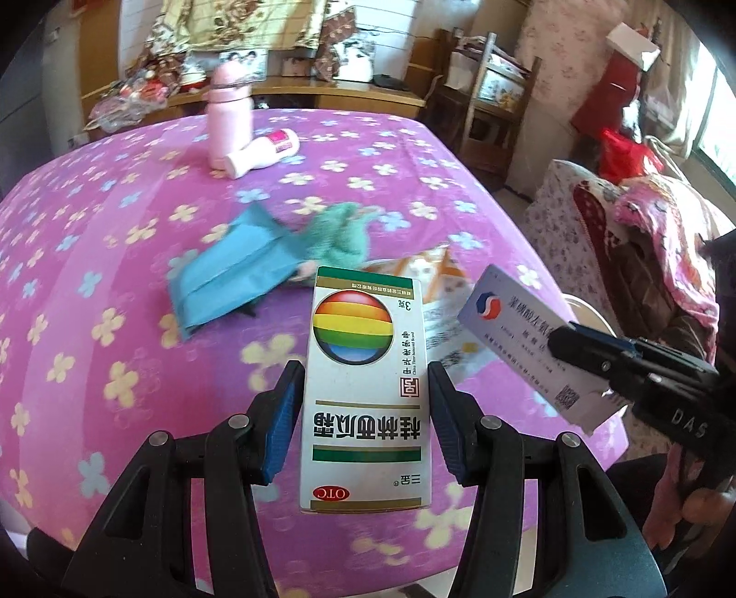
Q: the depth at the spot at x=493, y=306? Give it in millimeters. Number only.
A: 165
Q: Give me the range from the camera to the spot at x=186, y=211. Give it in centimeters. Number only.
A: 28.7
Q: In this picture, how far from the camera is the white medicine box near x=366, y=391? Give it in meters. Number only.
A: 0.102
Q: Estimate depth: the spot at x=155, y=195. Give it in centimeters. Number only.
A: 30.1
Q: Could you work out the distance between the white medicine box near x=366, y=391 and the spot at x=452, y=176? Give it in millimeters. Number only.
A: 470
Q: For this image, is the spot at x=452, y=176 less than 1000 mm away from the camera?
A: Yes
